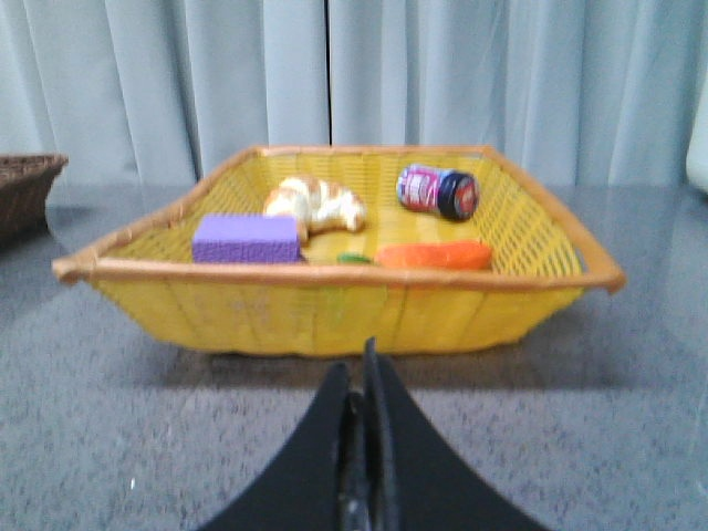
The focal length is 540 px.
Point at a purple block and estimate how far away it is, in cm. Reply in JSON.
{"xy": [246, 237], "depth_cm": 32.2}
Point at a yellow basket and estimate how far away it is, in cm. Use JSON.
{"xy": [332, 304], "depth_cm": 28.1}
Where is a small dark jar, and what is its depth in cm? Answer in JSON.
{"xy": [437, 190], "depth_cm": 55.0}
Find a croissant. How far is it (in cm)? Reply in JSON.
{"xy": [315, 204], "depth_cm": 52.6}
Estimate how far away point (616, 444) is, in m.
0.258
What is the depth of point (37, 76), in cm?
75.8
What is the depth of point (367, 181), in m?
0.625
